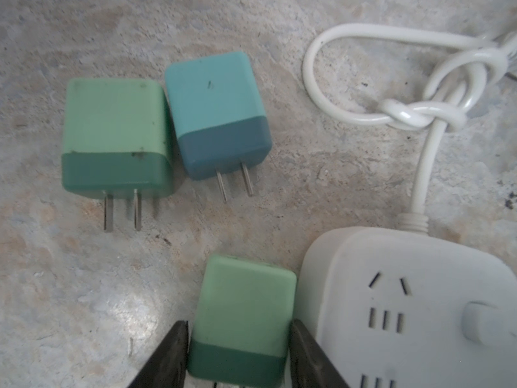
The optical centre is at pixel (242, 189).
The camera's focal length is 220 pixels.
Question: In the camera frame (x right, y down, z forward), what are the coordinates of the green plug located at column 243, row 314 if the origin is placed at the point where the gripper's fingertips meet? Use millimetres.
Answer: (5, -10, -6)

